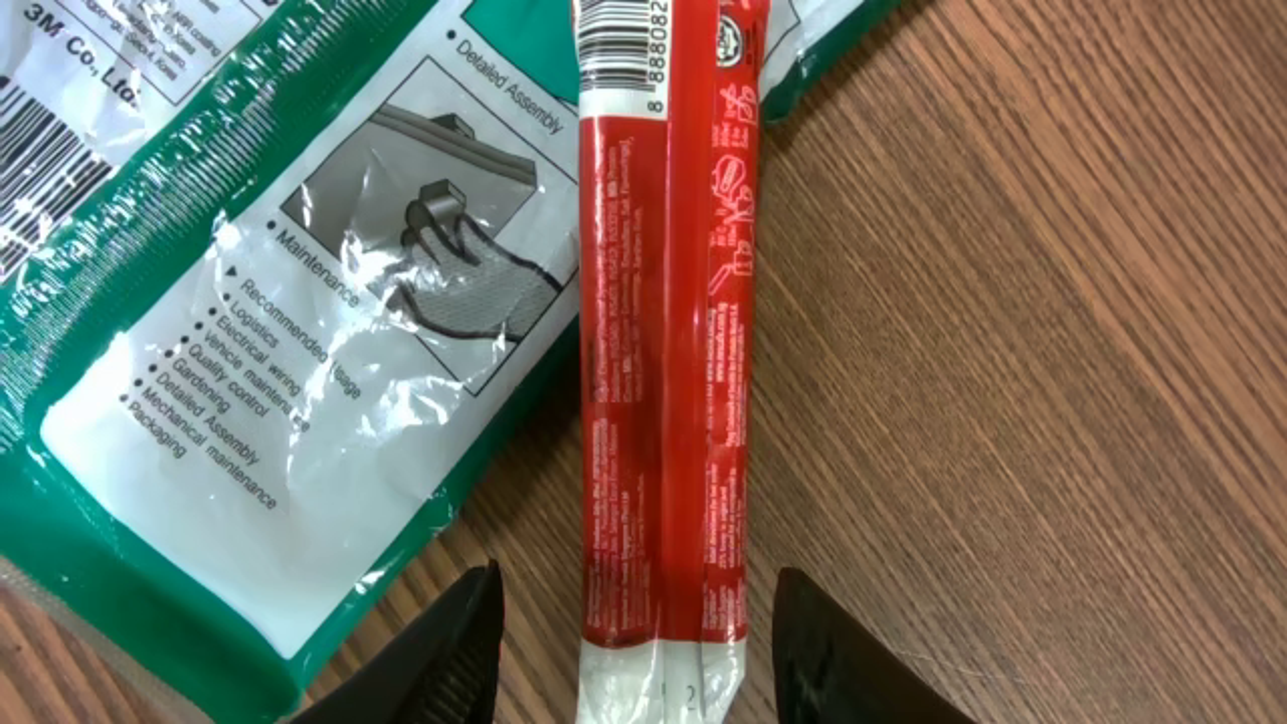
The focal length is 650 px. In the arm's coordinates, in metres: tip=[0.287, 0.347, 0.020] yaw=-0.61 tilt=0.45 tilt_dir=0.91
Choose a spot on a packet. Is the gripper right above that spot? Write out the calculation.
Packet: pixel (288, 314)
Going straight down, the gripper lands at: (635, 588)
Gap right in the image ~ -0.061 m
Gap up in the image ~ 0.043 m
Image right, in the arm's axes = (cos(yaw), sin(yaw)) = (cos(-0.61), sin(-0.61)) = (0.820, -0.573)
Image up, in the arm's axes = (-sin(yaw), cos(yaw)) = (0.573, 0.820)
Move = gap right * image right + gap up * image up = -0.061 * (0.820, -0.573) + 0.043 * (0.573, 0.820) = (-0.025, 0.070) m
Goal = tip + move = (0.287, 0.347) + (-0.025, 0.070) = (0.262, 0.417) m
Length of the move = sqrt((-0.025)**2 + 0.070**2) = 0.074 m
Lined up (within 0.02 m)? 0.074 >= 0.02, so no
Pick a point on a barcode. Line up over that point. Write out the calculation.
Barcode: pixel (618, 77)
Going straight down, the gripper lands at: (635, 588)
Gap right in the image ~ -0.003 m
Gap up in the image ~ 0.076 m
Image right, in the arm's axes = (cos(yaw), sin(yaw)) = (cos(-0.61), sin(-0.61)) = (0.820, -0.573)
Image up, in the arm's axes = (-sin(yaw), cos(yaw)) = (0.573, 0.820)
Move = gap right * image right + gap up * image up = -0.003 * (0.820, -0.573) + 0.076 * (0.573, 0.820) = (0.041, 0.064) m
Goal = tip + move = (0.287, 0.347) + (0.041, 0.064) = (0.328, 0.411) m
Length of the move = sqrt(0.041**2 + 0.064**2) = 0.076 m
Already lined up (within 0.02 m)? 0.076 >= 0.02, so no
